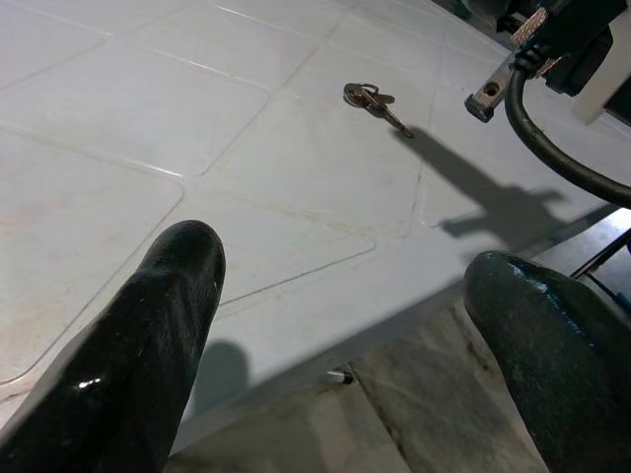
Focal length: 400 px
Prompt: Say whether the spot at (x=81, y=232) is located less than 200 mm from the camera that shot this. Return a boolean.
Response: true

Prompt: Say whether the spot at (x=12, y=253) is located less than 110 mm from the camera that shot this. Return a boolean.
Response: false

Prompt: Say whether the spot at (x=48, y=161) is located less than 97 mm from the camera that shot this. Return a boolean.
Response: false

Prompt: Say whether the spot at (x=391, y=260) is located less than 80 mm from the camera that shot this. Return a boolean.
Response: false

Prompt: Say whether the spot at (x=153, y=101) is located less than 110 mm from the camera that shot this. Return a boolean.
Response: false

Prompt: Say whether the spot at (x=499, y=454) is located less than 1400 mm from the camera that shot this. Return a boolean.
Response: true

